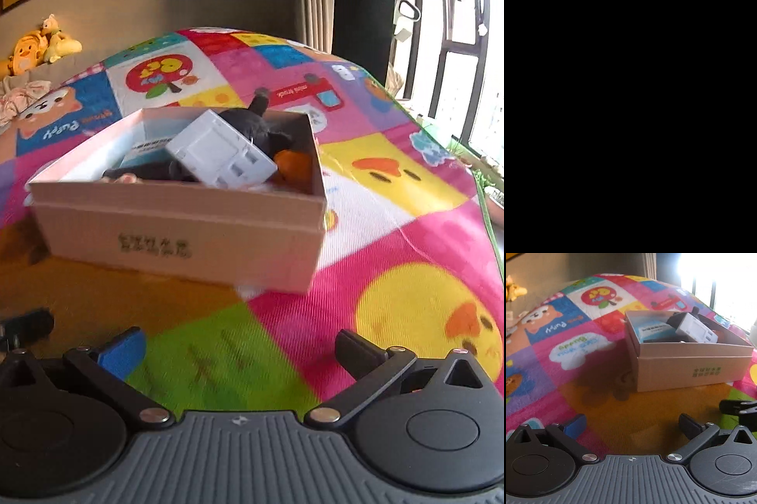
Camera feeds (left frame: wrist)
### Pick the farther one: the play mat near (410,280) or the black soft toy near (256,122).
black soft toy

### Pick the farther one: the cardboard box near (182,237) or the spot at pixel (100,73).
spot at pixel (100,73)

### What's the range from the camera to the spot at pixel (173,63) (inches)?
18.0

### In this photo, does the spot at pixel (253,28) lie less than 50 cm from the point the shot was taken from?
No.

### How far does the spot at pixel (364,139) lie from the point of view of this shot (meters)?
0.422

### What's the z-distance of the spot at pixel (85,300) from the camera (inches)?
6.5

